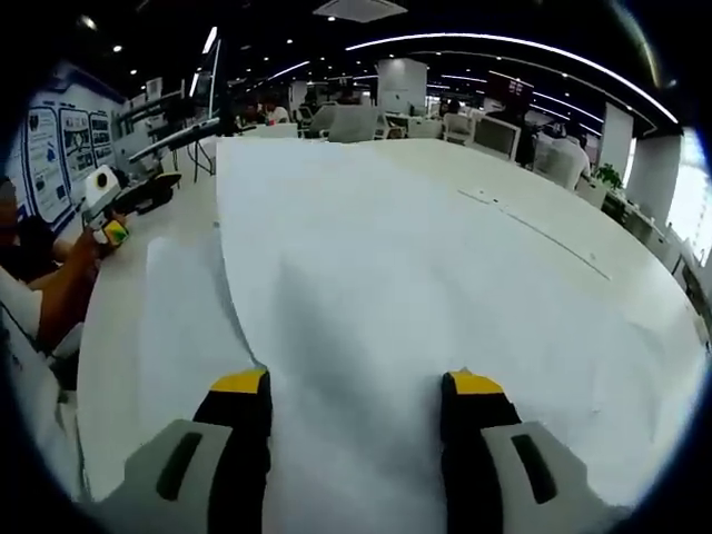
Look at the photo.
In camera coordinates, the raised paper sheet seen at (367, 290) has a depth of 16.9 centimetres.
Of the spot at (517, 310) and the spot at (484, 141), the one sitting further away is the spot at (484, 141).
The distance between the lens and the spot at (160, 298) is 15.9 centimetres.
Between the spot at (208, 234) and the spot at (493, 116), the one lying at greater depth is the spot at (493, 116).
The spot at (393, 120) has a depth from the camera of 314.6 centimetres.
The camera sees the spot at (317, 384) at a depth of 11.4 centimetres.
